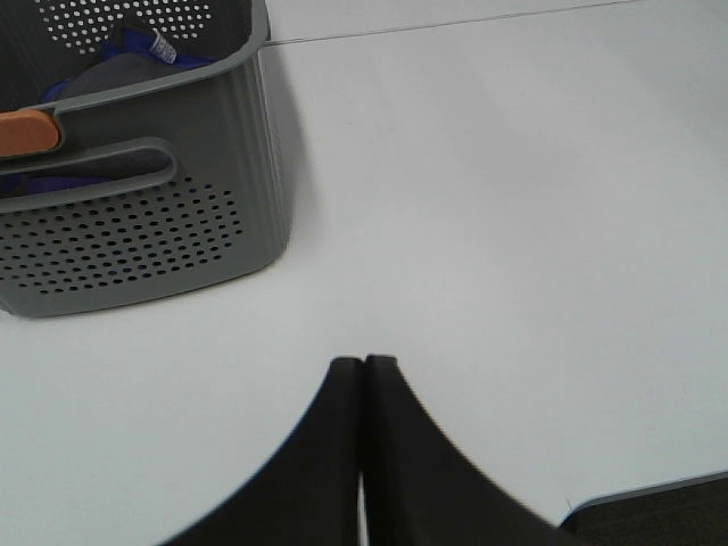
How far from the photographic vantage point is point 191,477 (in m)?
0.35

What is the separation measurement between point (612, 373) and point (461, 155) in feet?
0.77

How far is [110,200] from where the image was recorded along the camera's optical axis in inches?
13.42

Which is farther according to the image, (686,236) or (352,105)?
(352,105)

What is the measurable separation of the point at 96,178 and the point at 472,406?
0.888 feet

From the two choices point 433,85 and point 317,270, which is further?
point 433,85

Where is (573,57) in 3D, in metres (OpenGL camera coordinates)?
(0.230, 0.207, -0.613)

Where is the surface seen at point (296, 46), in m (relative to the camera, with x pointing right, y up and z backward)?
(-0.075, 0.232, -0.648)

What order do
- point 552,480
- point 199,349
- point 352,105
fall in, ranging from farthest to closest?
1. point 352,105
2. point 199,349
3. point 552,480

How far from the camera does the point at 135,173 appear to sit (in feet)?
1.10

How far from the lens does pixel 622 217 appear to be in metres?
0.46

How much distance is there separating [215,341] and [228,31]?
32.6cm

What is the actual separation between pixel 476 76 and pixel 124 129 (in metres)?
0.40

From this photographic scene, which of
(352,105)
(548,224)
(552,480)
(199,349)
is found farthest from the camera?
(352,105)

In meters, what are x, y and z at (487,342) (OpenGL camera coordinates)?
(0.088, -0.066, -0.394)

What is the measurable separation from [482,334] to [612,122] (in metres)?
0.28

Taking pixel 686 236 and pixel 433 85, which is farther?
pixel 433 85

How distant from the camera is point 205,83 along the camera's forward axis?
29.7cm

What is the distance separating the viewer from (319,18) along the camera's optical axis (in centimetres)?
68.8

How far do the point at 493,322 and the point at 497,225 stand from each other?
0.10m

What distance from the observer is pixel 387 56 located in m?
0.63

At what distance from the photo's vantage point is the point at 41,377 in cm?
39.7

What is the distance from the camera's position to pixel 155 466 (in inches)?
13.87
